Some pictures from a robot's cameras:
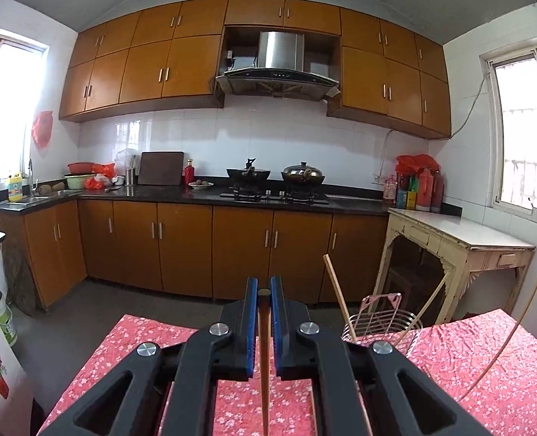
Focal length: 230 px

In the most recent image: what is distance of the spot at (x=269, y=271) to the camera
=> 1.51 m
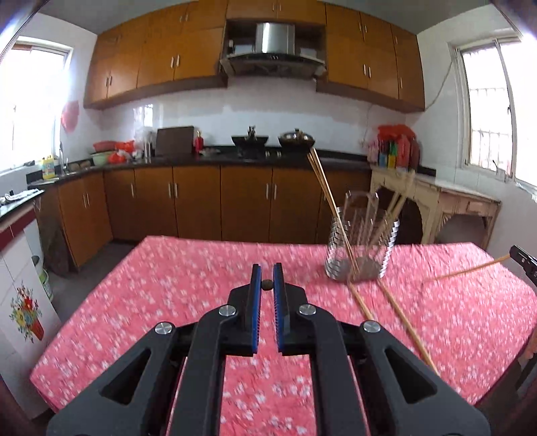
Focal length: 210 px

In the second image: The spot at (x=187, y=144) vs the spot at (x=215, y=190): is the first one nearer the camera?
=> no
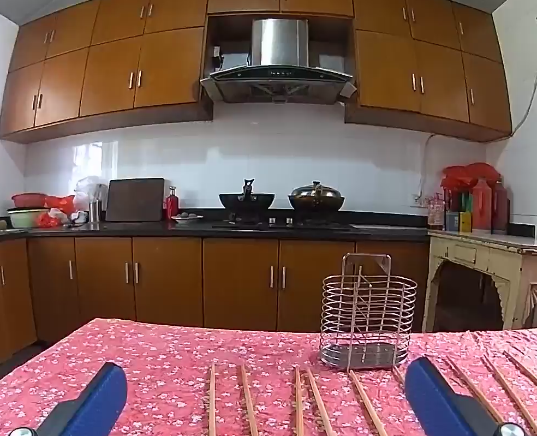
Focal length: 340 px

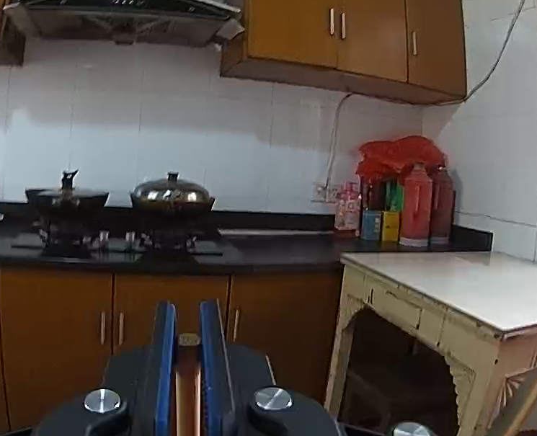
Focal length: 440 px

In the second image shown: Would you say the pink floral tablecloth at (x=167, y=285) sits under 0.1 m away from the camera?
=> no
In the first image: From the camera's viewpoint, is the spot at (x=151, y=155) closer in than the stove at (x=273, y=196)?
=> no
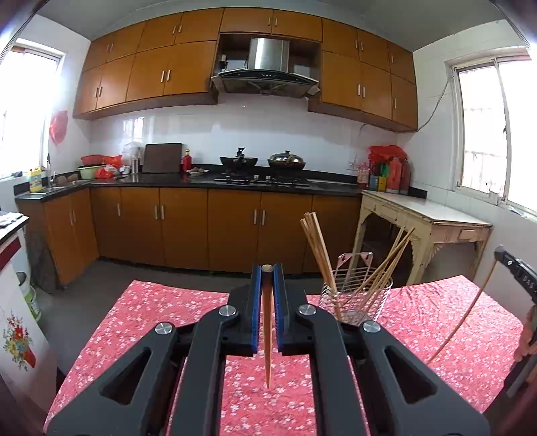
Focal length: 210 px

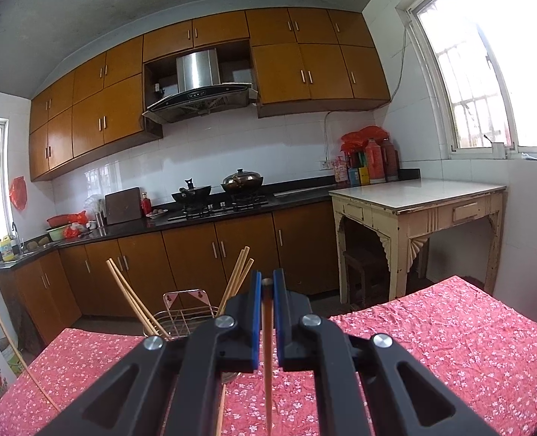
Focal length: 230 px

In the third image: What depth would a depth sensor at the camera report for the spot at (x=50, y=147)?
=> 2.22 m
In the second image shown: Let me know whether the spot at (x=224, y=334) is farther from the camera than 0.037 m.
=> yes
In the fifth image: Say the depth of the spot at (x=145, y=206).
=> 1.37 m
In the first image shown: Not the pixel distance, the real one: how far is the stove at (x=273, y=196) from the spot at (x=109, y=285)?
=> 1.47 m
